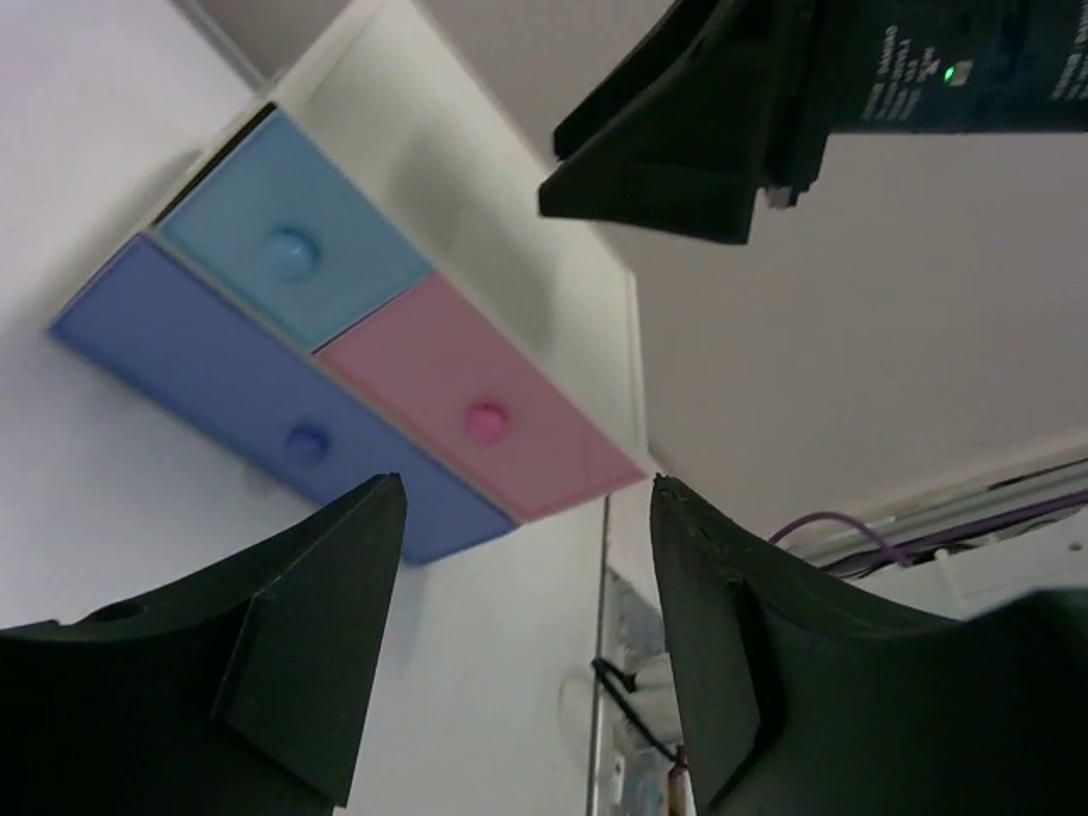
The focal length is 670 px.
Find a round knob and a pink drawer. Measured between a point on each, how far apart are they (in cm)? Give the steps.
Round knob: pixel (485, 420), depth ≈ 30.5 cm
Pink drawer: pixel (429, 361), depth ≈ 28.3 cm
Difference across the image ≈ 3.3 cm
Depth difference = 30.5 − 28.3 = 2.2 cm
Total distance = √(difference across the image² + depth difference²) = √(3.3² + 2.2²) = 4.0 cm
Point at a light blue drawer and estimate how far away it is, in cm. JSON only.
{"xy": [274, 225], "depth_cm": 23.6}
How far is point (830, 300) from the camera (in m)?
0.641
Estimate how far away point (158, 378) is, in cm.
29.1
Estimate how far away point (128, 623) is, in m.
0.069
